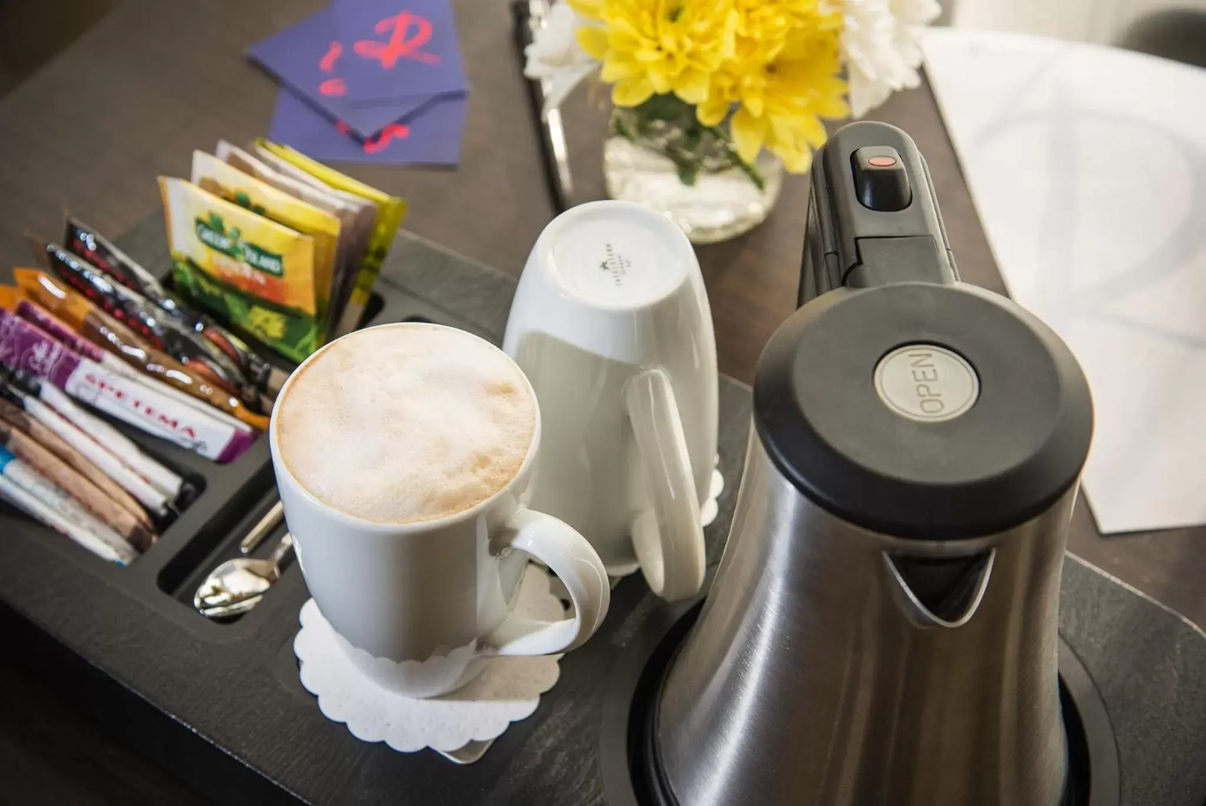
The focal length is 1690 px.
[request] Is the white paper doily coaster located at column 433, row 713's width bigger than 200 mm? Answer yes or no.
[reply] no
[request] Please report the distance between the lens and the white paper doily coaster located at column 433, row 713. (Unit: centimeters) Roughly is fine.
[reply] 57
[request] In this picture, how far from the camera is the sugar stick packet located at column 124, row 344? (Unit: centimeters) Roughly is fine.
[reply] 67
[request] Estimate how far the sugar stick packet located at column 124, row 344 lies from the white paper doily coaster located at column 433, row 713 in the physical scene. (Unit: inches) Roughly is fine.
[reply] 8
